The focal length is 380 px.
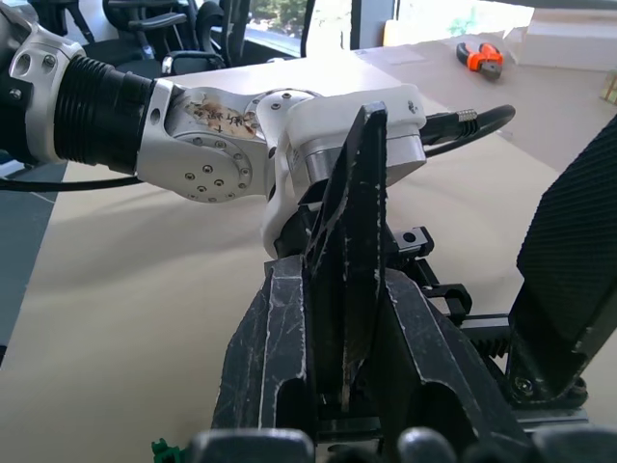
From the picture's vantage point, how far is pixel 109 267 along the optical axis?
23.4 centimetres

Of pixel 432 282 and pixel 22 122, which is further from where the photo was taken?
pixel 22 122

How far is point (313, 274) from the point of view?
0.253ft

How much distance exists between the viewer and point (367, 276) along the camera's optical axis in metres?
0.07

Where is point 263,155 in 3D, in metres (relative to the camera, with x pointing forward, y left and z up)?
(0.205, 0.025, 0.040)

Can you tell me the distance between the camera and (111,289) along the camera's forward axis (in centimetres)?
21.9

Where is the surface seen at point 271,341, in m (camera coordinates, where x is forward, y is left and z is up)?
(0.062, 0.006, -0.018)

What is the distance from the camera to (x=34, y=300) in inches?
8.46

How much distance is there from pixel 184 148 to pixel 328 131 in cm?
10.9

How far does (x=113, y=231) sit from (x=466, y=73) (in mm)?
473

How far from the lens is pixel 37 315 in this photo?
20.5 cm

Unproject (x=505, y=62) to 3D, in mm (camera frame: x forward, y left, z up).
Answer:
(536, -280, 240)

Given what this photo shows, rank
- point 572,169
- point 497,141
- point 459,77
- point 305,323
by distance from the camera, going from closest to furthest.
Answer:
1. point 305,323
2. point 572,169
3. point 497,141
4. point 459,77

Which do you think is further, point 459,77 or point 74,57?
point 459,77

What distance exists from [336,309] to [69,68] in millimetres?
194

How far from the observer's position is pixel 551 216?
0.09 m

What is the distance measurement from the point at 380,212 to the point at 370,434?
5.8 cm

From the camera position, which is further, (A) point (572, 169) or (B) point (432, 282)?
(B) point (432, 282)

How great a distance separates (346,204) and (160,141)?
159mm

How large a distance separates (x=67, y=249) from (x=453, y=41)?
65.7 cm

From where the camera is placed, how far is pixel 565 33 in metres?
0.49

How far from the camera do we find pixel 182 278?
224 mm

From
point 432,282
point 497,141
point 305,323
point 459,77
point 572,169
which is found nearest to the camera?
point 305,323
